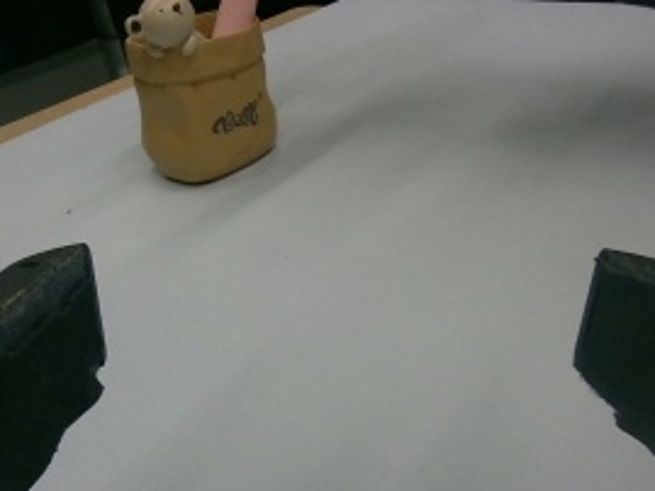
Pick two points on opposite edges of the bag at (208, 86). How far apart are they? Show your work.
Actual span ~ 7.2 cm
Edges: (140, 97), (265, 77)
Span in the image = sqrt((265 - 140)**2 + (97 - 77)**2) = 127 px
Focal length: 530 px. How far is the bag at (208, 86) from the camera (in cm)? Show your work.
Depth = focal length * actual span / span in the image = 530 * 7.2 / 127 = 30.0 cm
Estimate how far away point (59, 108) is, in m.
0.496
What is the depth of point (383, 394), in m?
0.187
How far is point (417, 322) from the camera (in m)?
0.213
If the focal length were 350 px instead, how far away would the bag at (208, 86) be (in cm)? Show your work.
Depth = focal length * actual span / span in the image = 350 * 7.2 / 127 = 19.8 cm
